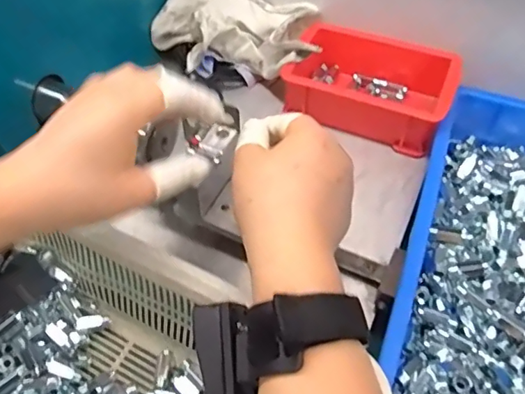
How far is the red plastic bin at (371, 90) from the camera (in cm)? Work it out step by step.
Edge pixels: (284, 65), (440, 123)
Actual size ≈ 16.0 cm
Size in pixels = √((440 − 284)² + (123 − 65)²) = 166 px
Focal length ≈ 510 px
Depth = focal length × actual size ÷ size in pixels = 510 × 16.0 ÷ 166 = 49.2 cm
